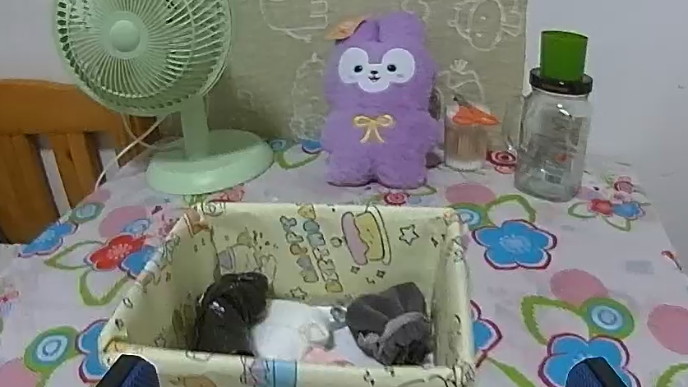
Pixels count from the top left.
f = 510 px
Locate the green lid in 3D relative to the camera. Output x, y, z in cm, where the axes are x right, y down, z forward.
[21.1, -17.6, 47.8]
Along the camera axes (x right, y down, z forward), how far is the green table fan from the camera in each direction? Give signed values in cm.
[-21.8, -20.6, 44.5]
Using a camera-centered coordinate system with x right, y down, z forward, where is the fluffy purple plush toy, in cm?
[2.3, -9.8, 56.7]
